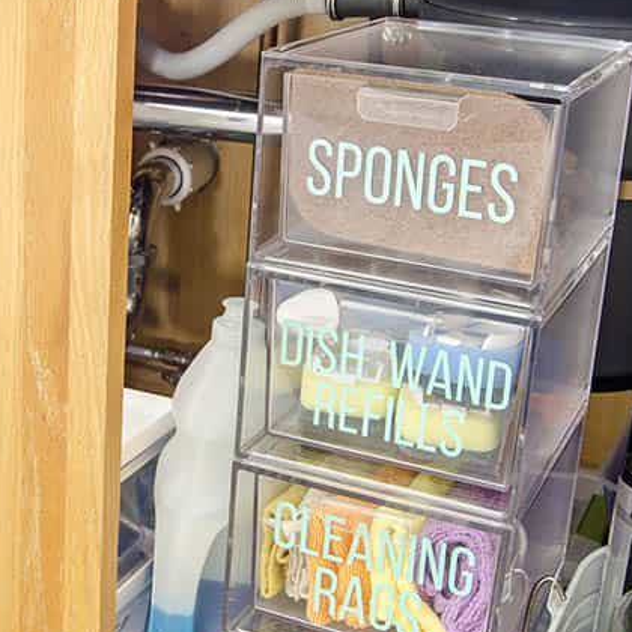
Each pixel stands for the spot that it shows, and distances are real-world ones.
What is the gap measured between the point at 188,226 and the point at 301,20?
0.91 feet

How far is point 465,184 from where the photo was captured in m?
0.80

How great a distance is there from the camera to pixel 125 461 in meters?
1.01

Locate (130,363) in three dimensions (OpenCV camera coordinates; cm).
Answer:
(-21, 5, 150)

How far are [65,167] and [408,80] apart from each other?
219 mm

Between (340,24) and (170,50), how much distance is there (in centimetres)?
21

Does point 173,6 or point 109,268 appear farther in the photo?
point 173,6

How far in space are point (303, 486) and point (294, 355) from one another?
0.09 metres

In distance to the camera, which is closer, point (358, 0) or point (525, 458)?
point (525, 458)

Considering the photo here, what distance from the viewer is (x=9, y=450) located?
886mm

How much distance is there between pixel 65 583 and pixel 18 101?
1.07 ft

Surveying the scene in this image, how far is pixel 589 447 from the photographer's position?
1.39 meters

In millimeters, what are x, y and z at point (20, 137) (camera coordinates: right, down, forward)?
(-185, -112, 818)

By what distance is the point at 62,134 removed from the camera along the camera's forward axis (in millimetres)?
807

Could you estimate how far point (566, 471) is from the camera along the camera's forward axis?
1024 mm

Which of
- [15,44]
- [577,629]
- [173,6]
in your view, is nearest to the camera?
[15,44]

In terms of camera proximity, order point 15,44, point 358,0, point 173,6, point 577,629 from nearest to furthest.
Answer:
1. point 15,44
2. point 577,629
3. point 358,0
4. point 173,6

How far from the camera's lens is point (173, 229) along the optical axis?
1.49m

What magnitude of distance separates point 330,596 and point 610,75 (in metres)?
0.40

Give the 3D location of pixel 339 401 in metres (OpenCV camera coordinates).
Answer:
(0.02, 0.06, 0.87)

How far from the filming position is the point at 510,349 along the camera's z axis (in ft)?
2.67

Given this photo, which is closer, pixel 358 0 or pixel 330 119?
pixel 330 119

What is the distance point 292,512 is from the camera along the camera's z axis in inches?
35.4
